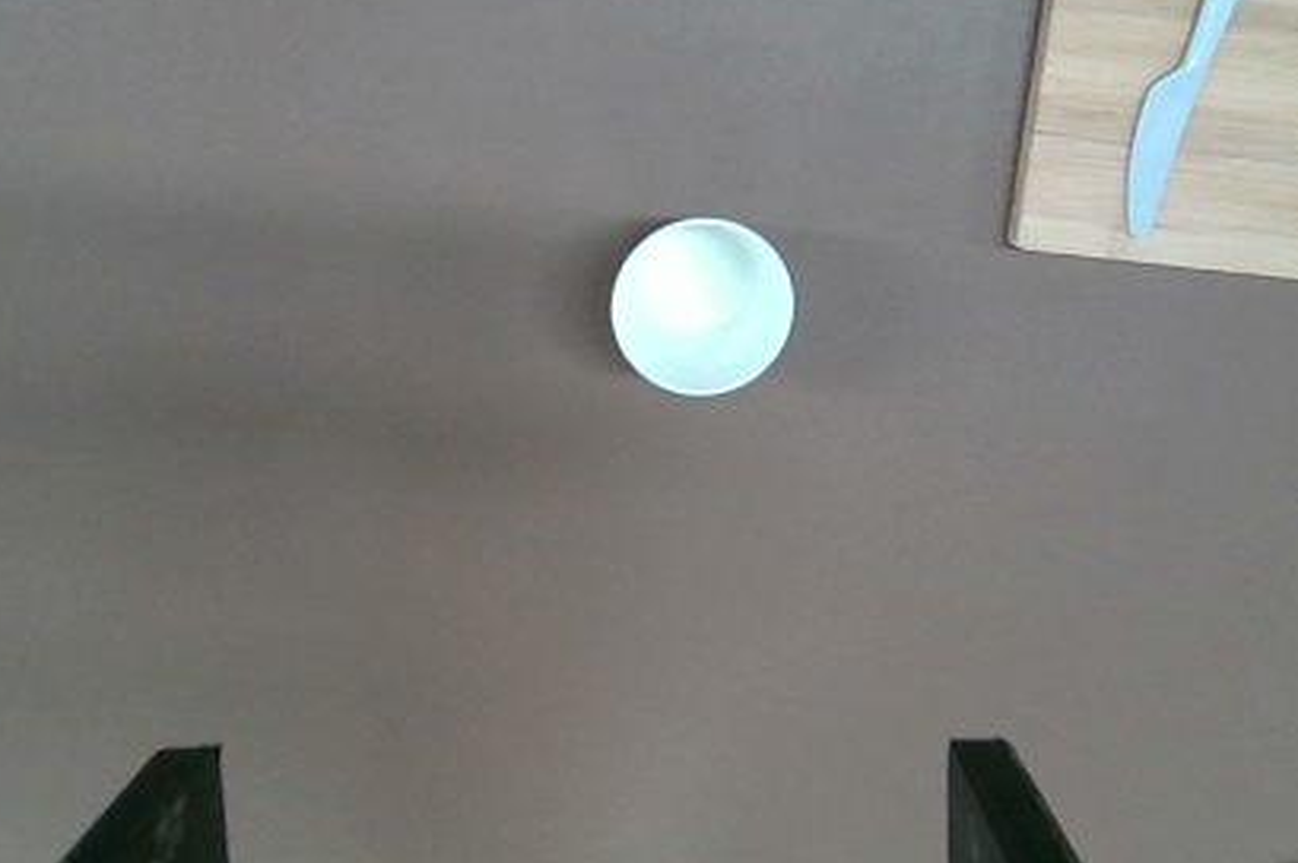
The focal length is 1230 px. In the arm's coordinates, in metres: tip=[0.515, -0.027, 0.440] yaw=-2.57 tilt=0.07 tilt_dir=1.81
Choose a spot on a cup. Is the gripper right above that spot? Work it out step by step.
Cup: at (706, 293)
Spot straight below the gripper: (653, 296)
Gap right in the image: about 0.023 m
Gap up in the image: about 0.002 m
Image right, in the arm's axes = (cos(yaw), sin(yaw)) = (cos(-2.57), sin(-2.57)) = (-0.841, -0.541)
Image up, in the arm's axes = (-sin(yaw), cos(yaw)) = (0.541, -0.841)
Move = gap right * image right + gap up * image up = 0.023 * (-0.841, -0.541) + 0.002 * (0.541, -0.841) = (-0.018, -0.014) m
Goal = tip + move = (0.515, -0.027) + (-0.018, -0.014) = (0.497, -0.041) m
Distance to move = sqrt((-0.018)^2 + (-0.014)^2) = 0.023 m
Lined up (within 0.02 m)? 0.023 >= 0.02, so no
